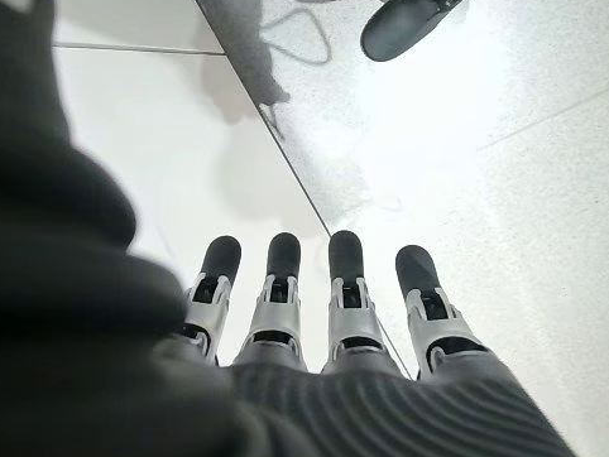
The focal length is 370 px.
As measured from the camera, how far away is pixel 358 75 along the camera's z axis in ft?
1.844

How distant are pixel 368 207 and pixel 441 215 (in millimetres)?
119

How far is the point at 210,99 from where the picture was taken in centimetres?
40.8

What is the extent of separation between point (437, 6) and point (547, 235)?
0.390m

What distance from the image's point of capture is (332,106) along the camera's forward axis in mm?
581

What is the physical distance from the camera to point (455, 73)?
1.821 feet

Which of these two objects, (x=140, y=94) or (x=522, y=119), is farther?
(x=522, y=119)

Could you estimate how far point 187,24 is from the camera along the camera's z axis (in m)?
0.422

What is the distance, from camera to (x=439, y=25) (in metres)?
0.536

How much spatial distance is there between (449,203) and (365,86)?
0.229 meters

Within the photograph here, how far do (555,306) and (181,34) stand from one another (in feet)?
2.334

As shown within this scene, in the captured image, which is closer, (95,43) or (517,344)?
(95,43)

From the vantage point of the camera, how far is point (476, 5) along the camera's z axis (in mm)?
524

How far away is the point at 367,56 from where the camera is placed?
0.545 meters

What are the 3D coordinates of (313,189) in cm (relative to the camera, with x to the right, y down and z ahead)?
(1.5, -6.4, 63.3)

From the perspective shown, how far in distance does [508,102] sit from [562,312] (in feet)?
1.241

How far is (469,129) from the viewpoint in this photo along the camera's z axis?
1.901 feet

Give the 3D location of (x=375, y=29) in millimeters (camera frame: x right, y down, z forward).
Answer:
(93, -263, 519)

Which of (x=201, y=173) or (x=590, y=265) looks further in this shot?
(x=590, y=265)

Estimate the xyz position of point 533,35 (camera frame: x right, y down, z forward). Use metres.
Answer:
(0.303, -0.255, 0.530)

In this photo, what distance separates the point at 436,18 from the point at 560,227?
1.234 ft
